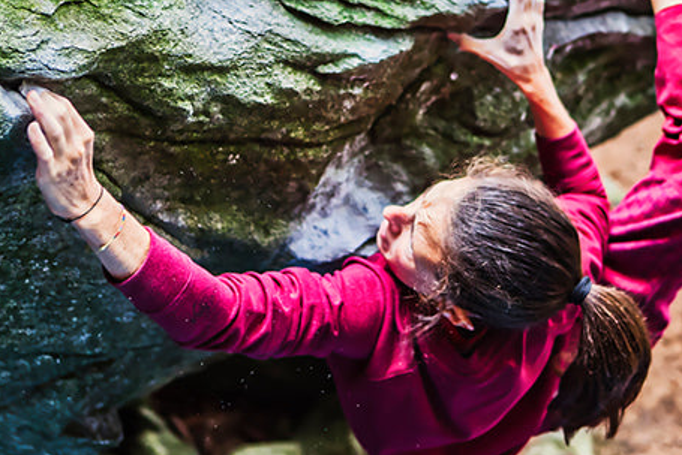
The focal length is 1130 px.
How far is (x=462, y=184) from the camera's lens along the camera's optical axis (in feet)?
8.13

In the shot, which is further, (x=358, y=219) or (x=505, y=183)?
(x=358, y=219)

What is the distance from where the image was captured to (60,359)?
3100 mm

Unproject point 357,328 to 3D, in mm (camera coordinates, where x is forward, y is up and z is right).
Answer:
(2546, -225, 39)

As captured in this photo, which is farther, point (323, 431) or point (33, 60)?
point (323, 431)

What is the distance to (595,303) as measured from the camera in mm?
2563

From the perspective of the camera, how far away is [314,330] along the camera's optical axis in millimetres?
2472

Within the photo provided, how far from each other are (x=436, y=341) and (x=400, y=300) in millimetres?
147

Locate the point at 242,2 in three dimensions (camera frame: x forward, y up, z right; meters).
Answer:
(2.74, 0.54, -0.24)

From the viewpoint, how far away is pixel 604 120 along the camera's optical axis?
375 cm

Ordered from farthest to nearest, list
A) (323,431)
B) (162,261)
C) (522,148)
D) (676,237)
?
1. (323,431)
2. (522,148)
3. (676,237)
4. (162,261)

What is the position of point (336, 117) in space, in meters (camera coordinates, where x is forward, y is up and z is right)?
(2.89, 0.28, -0.01)

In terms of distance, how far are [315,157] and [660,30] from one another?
3.27 feet

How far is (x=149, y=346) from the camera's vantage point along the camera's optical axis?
3.22 metres

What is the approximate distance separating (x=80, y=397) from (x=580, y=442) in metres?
2.61

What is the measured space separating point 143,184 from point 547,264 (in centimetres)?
99

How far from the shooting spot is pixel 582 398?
2769 millimetres

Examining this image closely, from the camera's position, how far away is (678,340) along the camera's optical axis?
18.4 ft

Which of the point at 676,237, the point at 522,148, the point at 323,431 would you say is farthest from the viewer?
the point at 323,431

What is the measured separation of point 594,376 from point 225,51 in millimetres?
1171

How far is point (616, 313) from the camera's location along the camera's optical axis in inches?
102

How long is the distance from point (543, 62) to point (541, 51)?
0.04 m
